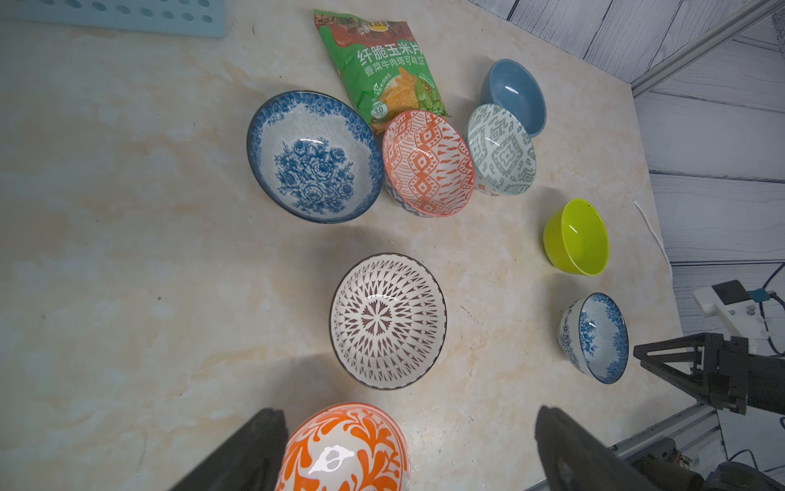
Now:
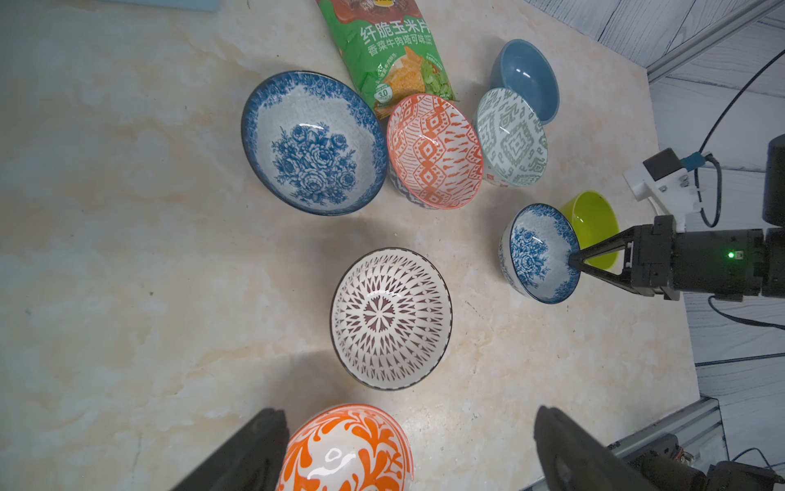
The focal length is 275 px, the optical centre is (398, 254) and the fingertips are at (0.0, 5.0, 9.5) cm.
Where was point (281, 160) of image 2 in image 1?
[283, 172]
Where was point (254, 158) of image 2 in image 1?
[258, 171]
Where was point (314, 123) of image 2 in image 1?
[314, 138]
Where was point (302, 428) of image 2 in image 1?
[301, 427]
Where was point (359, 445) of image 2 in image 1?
[357, 446]
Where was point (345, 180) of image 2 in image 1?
[343, 190]
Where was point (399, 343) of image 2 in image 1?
[396, 345]
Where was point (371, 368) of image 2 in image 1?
[369, 369]
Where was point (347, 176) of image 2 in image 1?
[345, 187]
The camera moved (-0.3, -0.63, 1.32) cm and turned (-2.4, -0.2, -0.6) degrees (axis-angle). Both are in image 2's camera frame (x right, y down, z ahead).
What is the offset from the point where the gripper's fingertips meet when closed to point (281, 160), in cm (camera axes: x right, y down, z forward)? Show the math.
In image 1: (283, 172)
Lens distortion: small
With the camera's turn undone = (283, 172) rotated by (2.4, 0.2, 0.6) degrees = (284, 158)
Shift in x = 284 - 281 = 3 px, too small to triangulate
Depth by eye ≈ 26.0 cm
Right of the camera ≈ -11.2 cm
Down from the camera ≈ -8.4 cm
Offset = (right, down, depth) - fingertips = (-11.2, -8.4, 26.0) - (0.0, 5.0, 9.5) = (-11.2, -13.4, 16.5) cm
Would the fingertips close on that exact spot? no
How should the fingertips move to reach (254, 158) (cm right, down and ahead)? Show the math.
In image 1: (258, 171)
Lens distortion: small
With the camera's turn undone = (258, 171) rotated by (2.4, 0.2, 0.6) degrees = (258, 157)
Shift in x = 258 - 254 = 4 px, too small to triangulate
Depth by eye ≈ 21.5 cm
Right of the camera ≈ -11.3 cm
Down from the camera ≈ -7.1 cm
Offset = (right, down, depth) - fingertips = (-11.3, -7.1, 21.5) - (0.0, 5.0, 9.5) = (-11.3, -12.1, 12.0) cm
Would the fingertips close on that exact spot? no
